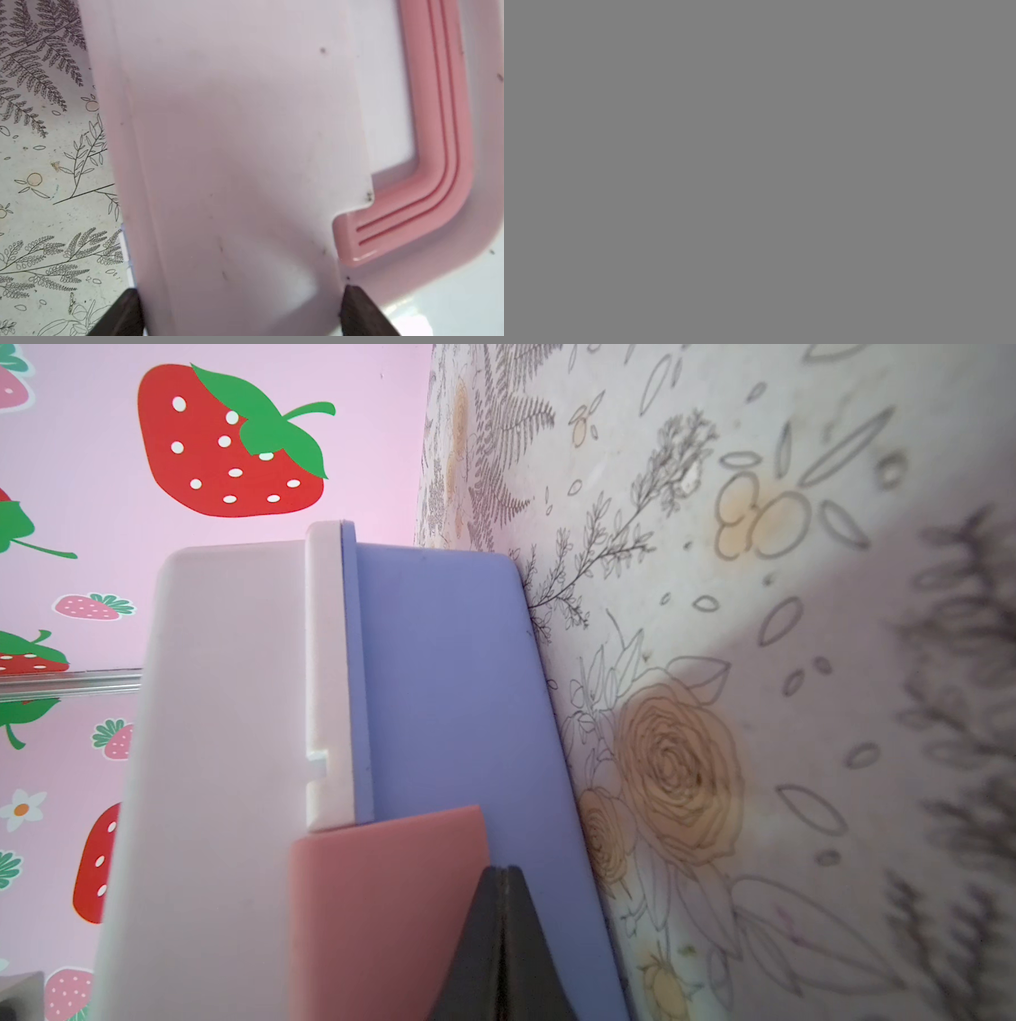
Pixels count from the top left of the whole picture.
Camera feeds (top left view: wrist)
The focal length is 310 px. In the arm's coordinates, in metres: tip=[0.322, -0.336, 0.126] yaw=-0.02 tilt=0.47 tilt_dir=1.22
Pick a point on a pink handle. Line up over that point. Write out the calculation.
Pink handle: at (435, 26)
Spot straight below the gripper: (240, 306)
Offset right in the image ≈ 0.064 m
Offset up in the image ≈ 0.080 m
Image right, in the arm's axes = (cos(yaw), sin(yaw)) = (cos(-0.02), sin(-0.02)) = (1.000, -0.020)
Image up, in the arm's axes = (-sin(yaw), cos(yaw)) = (0.020, 1.000)
Move = offset right * image right + offset up * image up = 0.064 * (1.000, -0.020) + 0.080 * (0.020, 1.000) = (0.066, 0.079) m
Target = tip + move = (0.322, -0.336) + (0.066, 0.079) = (0.388, -0.257) m
Length of the move = sqrt(0.066^2 + 0.079^2) = 0.103 m
Lined up before moving (within 0.02 m)? 0.103 >= 0.02, so no
